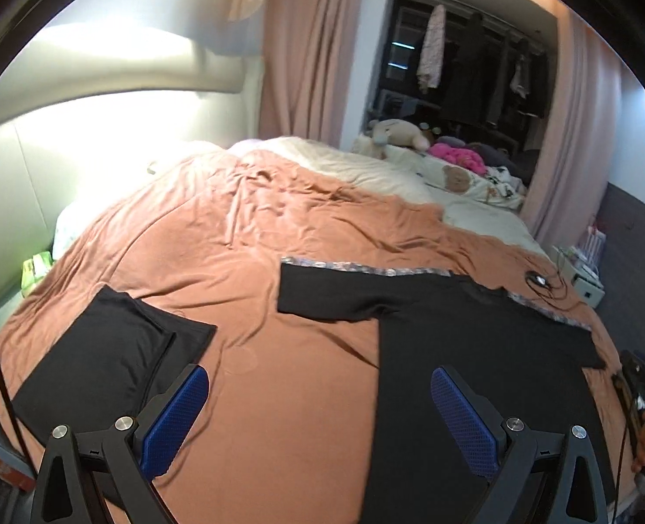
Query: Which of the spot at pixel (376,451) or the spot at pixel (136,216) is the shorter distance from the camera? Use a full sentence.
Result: When the spot at pixel (376,451) and the spot at pixel (136,216) are compared by distance to the camera, the closer is the spot at pixel (376,451).
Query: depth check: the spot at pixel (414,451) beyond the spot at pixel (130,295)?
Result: no
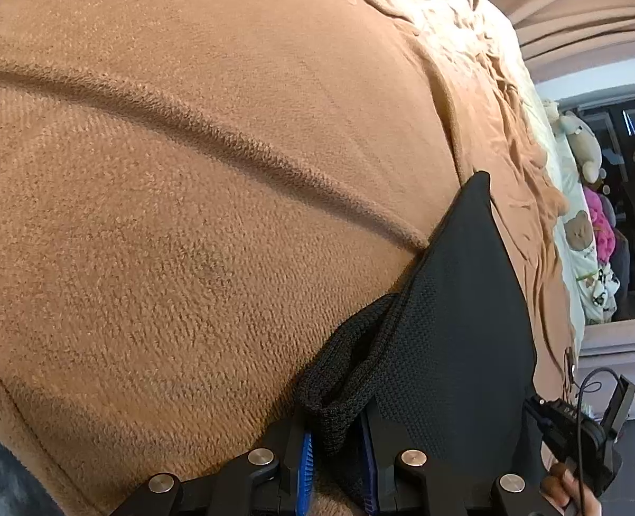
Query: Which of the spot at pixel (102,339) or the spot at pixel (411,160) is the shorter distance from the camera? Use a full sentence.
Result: When the spot at pixel (102,339) and the spot at pixel (411,160) are compared by distance to the camera, the closer is the spot at pixel (102,339).
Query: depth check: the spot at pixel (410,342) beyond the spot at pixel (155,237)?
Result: yes
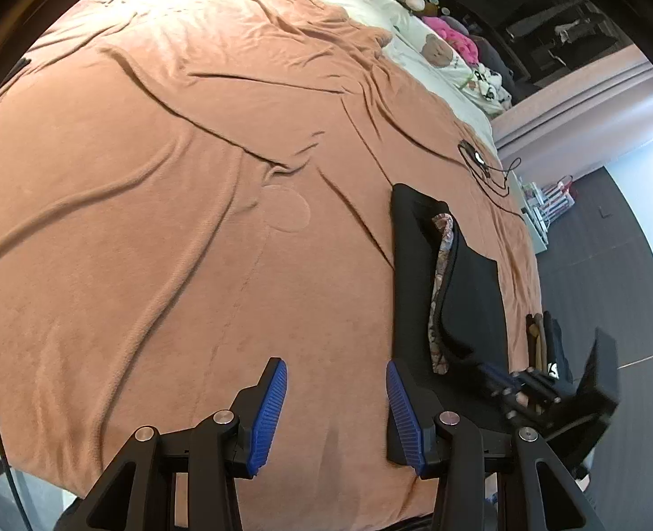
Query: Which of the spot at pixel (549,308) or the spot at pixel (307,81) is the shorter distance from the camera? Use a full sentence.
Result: When the spot at pixel (549,308) and the spot at pixel (307,81) are compared by distance to the camera, the closer is the spot at pixel (307,81).
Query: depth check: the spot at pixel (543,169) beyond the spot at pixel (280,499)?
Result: yes
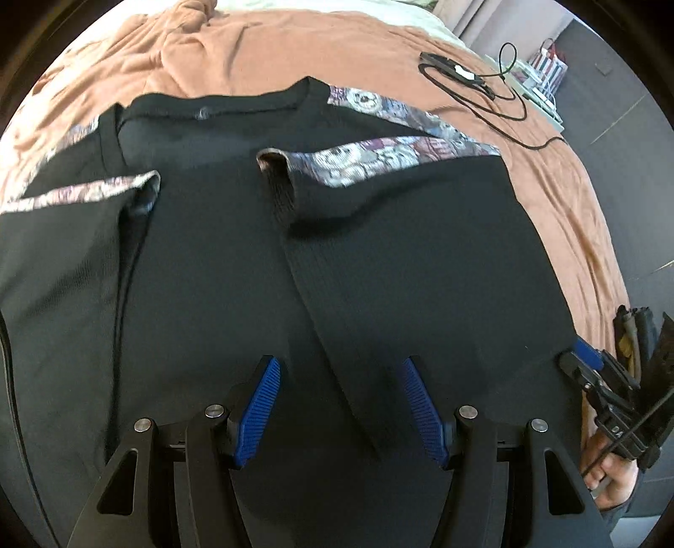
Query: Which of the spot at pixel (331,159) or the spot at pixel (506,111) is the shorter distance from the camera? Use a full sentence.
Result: When the spot at pixel (331,159) and the spot at pixel (506,111) are compared by distance to the camera, the closer is the spot at pixel (331,159).
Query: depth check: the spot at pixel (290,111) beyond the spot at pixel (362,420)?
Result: yes
